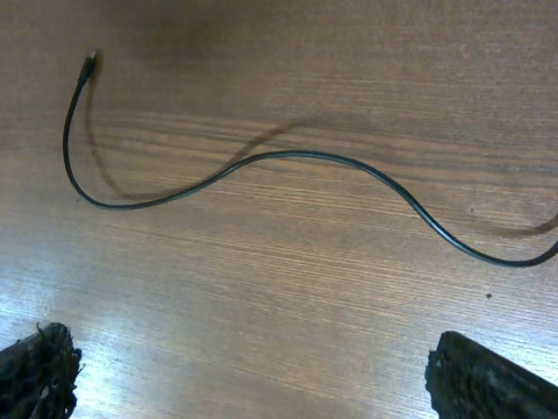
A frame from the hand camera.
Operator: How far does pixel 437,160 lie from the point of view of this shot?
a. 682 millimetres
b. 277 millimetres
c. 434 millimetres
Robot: b. 277 millimetres
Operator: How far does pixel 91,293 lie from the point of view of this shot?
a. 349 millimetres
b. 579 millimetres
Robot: a. 349 millimetres
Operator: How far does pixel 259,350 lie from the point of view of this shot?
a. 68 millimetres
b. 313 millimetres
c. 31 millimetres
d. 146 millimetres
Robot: b. 313 millimetres
